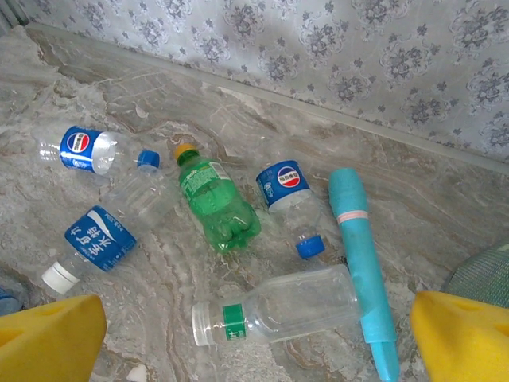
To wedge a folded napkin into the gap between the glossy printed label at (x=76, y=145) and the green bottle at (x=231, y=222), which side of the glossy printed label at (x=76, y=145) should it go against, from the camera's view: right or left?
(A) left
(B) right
B
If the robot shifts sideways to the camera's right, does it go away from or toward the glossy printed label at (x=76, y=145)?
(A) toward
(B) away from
B
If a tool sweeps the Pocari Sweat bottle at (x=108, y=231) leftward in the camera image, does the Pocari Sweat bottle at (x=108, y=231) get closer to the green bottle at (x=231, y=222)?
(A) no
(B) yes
A
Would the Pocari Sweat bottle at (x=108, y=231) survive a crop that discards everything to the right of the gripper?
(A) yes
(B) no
A
